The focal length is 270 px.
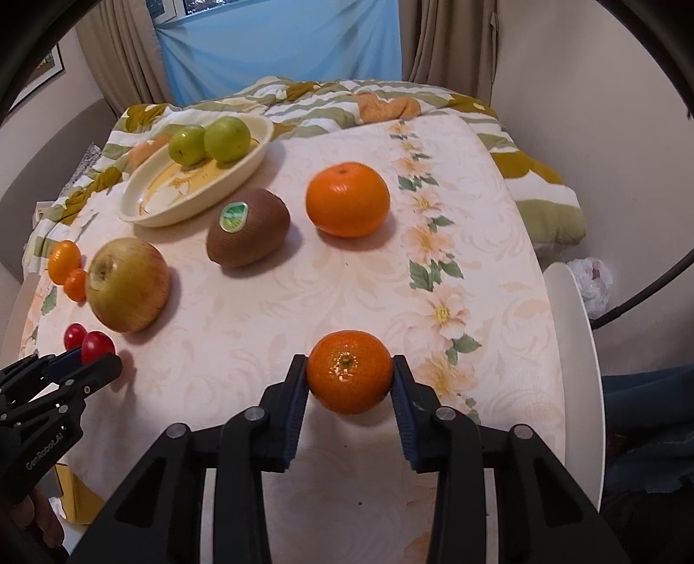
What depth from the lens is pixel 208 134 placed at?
0.725 ft

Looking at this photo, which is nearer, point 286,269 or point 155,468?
point 155,468

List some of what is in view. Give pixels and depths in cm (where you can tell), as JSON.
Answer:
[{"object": "floral cloth", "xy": [438, 269], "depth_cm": 17.0}, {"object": "small mandarin", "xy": [349, 376], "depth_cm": 10.2}, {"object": "striped blanket", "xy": [330, 100]}]

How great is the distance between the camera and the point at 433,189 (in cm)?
21.2

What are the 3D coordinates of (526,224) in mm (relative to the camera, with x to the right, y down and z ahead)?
(297, -120, 360)

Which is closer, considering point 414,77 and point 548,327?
point 548,327

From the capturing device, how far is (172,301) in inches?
6.76

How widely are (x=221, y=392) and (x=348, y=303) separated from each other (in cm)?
9.5

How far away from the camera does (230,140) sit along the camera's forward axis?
0.728 ft

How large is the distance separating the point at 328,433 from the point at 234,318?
93 mm

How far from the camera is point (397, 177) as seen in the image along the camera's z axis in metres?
0.223

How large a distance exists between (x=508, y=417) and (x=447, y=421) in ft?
0.261

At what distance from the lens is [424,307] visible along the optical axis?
0.158 m

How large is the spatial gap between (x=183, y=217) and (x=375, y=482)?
0.806ft

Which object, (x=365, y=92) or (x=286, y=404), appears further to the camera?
(x=365, y=92)

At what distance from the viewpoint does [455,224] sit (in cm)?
18.9

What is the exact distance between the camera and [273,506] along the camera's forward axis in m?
0.104

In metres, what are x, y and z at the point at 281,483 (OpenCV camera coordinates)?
(-0.035, 0.098, 0.111)
